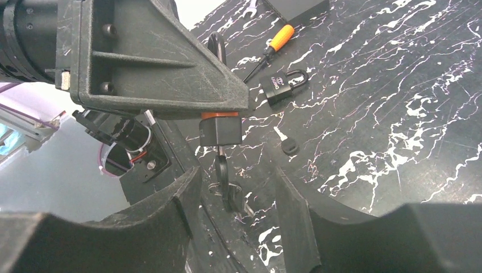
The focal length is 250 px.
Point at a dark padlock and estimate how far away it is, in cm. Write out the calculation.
Pixel: (277, 87)
Opposite edges: (264, 92), (307, 73)
Apparent span = √((307 − 264)² + (92 − 73)²) = 47 px
Physical span ≈ 8.9 cm
Depth = focal length × physical span / apparent span = 250 × 8.9 / 47 = 47.3 cm
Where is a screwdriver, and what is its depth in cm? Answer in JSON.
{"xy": [283, 36], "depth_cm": 51.2}
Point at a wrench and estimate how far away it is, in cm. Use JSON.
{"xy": [253, 12], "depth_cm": 61.7}
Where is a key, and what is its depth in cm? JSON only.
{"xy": [290, 147], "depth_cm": 40.6}
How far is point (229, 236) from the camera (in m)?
0.378
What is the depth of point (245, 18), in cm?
62.2
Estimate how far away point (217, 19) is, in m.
0.663
